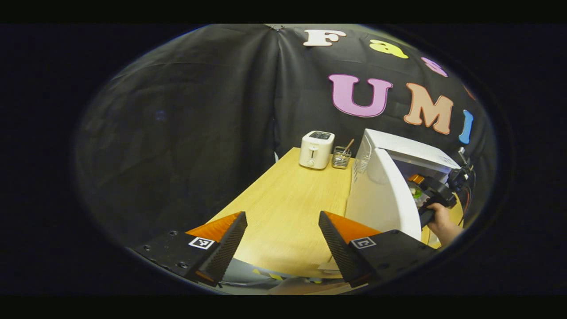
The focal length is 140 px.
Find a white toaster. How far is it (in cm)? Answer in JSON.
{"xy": [317, 140], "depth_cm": 55.3}
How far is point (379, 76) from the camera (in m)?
0.430
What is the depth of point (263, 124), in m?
0.717
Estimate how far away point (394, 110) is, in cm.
47.5
